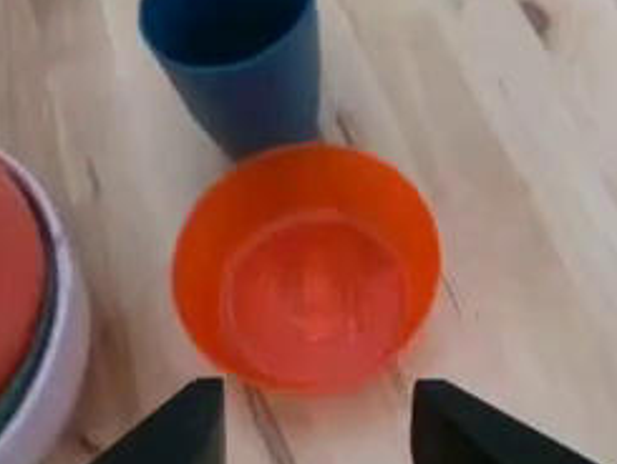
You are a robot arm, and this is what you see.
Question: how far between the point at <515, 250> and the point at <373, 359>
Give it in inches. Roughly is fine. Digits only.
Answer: 3

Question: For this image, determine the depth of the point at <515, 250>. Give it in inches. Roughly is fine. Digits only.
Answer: 15

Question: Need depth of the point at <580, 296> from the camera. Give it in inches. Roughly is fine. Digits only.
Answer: 15

